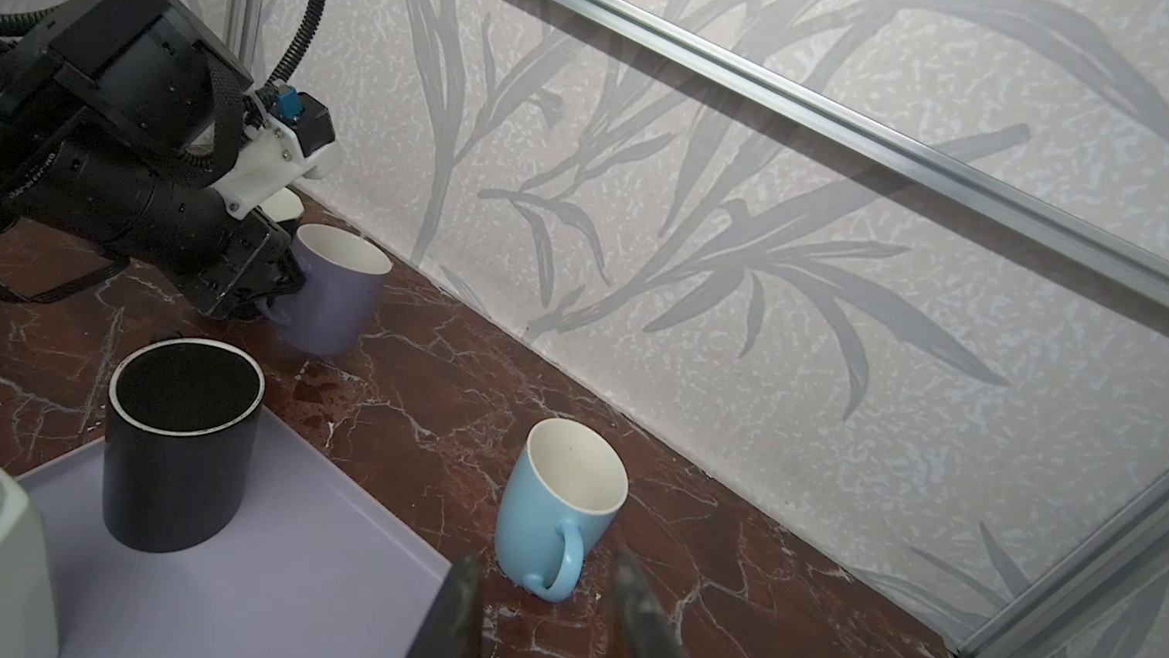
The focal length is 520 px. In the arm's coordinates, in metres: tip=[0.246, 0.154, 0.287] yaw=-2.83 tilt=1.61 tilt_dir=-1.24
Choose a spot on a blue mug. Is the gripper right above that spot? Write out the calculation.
Blue mug: pixel (557, 501)
Spot straight below the gripper: below the image
Offset right in the image ~ 0.076 m
Offset up in the image ~ 0.199 m
Image right, in the arm's axes = (cos(yaw), sin(yaw)) = (cos(-2.83), sin(-2.83)) = (-0.952, -0.307)
Image up, in the arm's axes = (-sin(yaw), cos(yaw)) = (0.307, -0.952)
Move = offset right * image right + offset up * image up = 0.076 * (-0.952, -0.307) + 0.199 * (0.307, -0.952) = (-0.011, -0.213) m
New position = tip + move = (0.246, 0.154) + (-0.011, -0.213) = (0.235, -0.059) m
Distance to move = sqrt((-0.011)**2 + (-0.213)**2) = 0.213 m
Lined up (within 0.02 m)? 0.213 >= 0.02, so no
